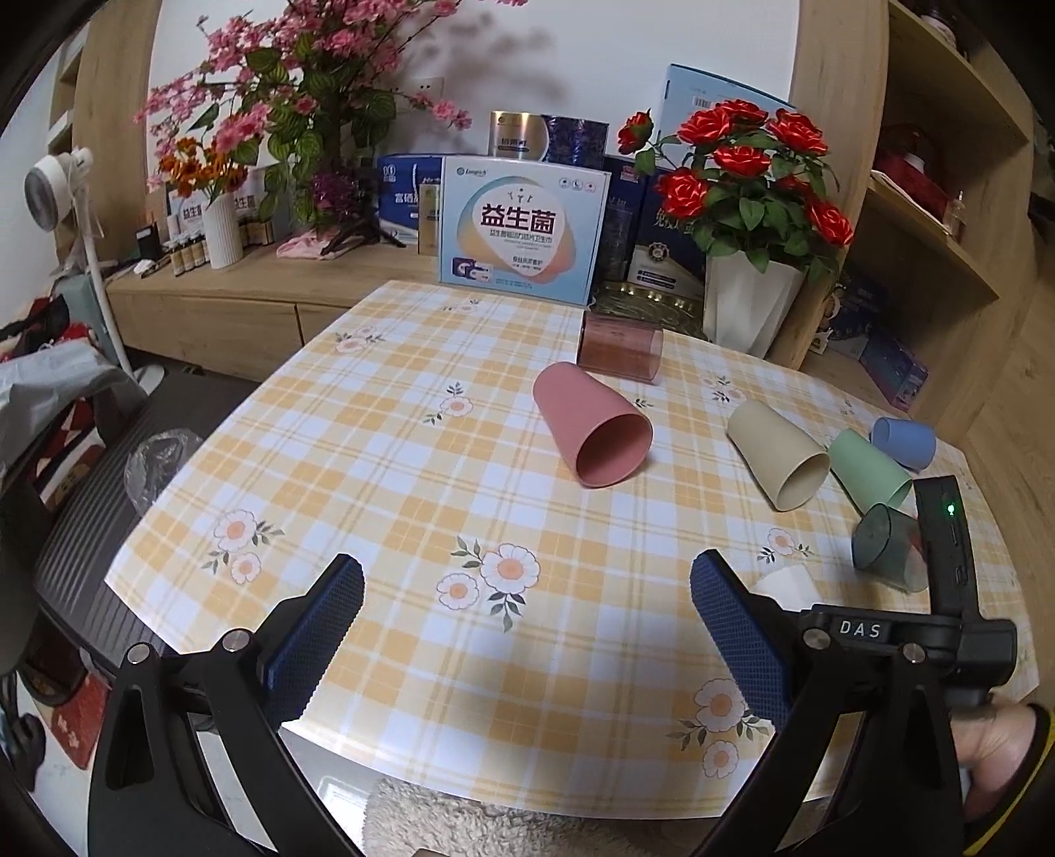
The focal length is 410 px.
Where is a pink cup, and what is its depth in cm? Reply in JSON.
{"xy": [595, 426], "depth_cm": 28.6}
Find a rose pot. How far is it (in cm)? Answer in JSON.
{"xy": [745, 304], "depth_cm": 53.0}
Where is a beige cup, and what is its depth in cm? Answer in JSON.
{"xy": [785, 459], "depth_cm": 30.1}
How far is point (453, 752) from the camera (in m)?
0.17
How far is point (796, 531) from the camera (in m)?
0.31
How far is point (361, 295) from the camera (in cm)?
65.0
